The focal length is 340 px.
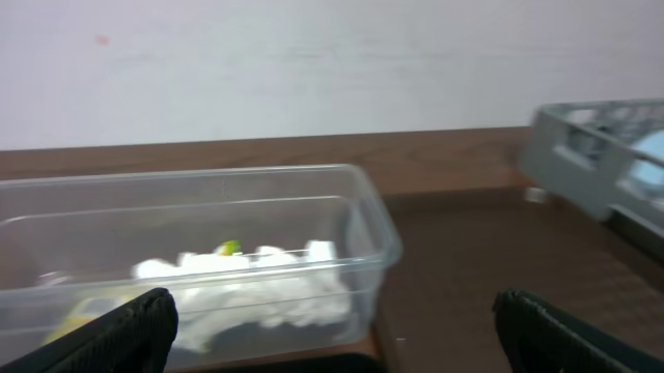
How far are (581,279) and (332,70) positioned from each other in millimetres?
451

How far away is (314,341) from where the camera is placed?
0.835 feet

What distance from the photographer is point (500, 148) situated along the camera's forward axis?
0.608 metres

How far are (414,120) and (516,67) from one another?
215 millimetres

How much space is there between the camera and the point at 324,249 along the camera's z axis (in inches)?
10.91

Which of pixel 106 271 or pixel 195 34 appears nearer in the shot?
pixel 106 271

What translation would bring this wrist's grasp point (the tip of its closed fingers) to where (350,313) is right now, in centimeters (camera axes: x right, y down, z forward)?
(1.2, 5.9, 15.0)

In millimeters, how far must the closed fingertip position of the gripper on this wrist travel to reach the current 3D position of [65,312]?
182

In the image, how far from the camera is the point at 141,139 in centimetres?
56.5

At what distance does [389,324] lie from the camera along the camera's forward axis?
0.282m

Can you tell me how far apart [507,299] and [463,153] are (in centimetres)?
52.7

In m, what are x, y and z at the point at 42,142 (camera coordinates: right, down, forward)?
(-0.472, -0.072, 0.537)

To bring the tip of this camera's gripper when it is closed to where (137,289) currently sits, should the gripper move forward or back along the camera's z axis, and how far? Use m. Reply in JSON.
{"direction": "forward", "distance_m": 0.096}

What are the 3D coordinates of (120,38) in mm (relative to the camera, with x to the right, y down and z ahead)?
(-314, -218, 489)

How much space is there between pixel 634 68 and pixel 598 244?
0.536 m

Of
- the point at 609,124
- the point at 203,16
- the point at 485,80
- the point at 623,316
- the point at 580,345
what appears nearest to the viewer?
the point at 580,345

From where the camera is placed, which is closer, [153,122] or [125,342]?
[125,342]

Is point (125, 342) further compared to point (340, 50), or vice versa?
point (340, 50)

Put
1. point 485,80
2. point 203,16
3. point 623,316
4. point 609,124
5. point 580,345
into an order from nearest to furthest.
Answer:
point 580,345
point 623,316
point 203,16
point 609,124
point 485,80

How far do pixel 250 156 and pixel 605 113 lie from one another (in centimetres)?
57.4

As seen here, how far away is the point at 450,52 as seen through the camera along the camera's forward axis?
595mm

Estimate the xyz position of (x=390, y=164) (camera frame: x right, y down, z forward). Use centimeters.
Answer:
(9.0, -3.7, 54.2)

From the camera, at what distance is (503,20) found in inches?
23.02

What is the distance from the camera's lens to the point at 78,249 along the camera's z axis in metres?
0.311

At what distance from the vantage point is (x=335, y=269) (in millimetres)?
209

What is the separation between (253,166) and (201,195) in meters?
0.220

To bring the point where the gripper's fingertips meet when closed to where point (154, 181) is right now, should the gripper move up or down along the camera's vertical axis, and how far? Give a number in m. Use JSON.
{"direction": "up", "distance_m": 0.038}
